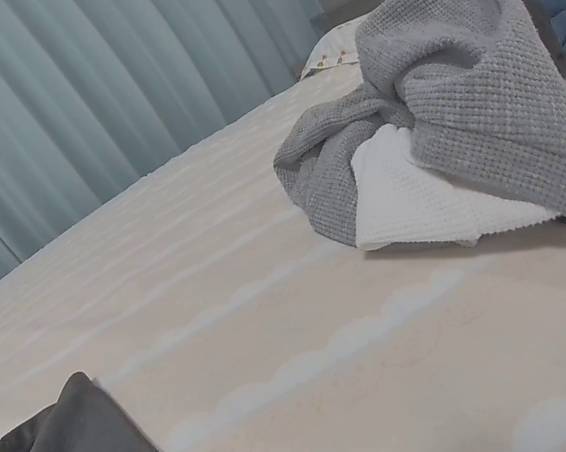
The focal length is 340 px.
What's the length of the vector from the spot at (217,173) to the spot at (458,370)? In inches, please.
18.1 in

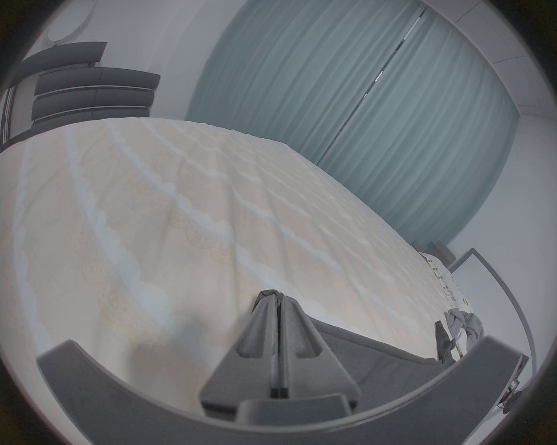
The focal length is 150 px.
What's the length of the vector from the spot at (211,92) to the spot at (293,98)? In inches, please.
37.8 in

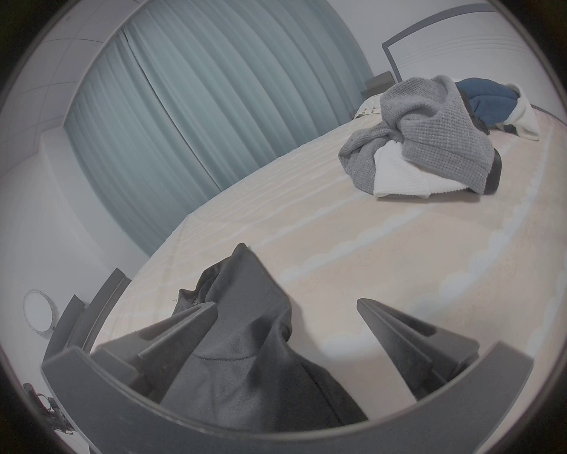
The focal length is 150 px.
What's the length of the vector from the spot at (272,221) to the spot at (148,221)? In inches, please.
83.2 in

